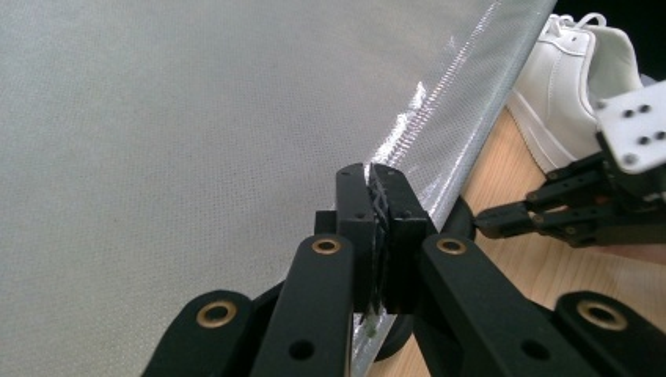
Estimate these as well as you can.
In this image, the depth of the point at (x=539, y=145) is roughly 0.352 m.
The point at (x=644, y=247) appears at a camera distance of 0.223 m.
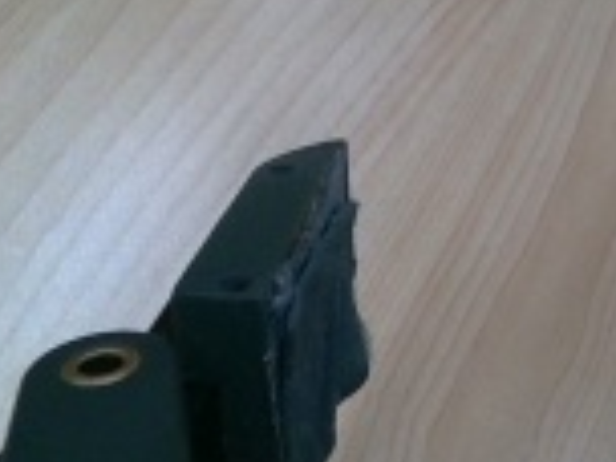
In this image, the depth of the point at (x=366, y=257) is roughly 0.201 m.
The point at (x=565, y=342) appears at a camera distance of 0.200 m.
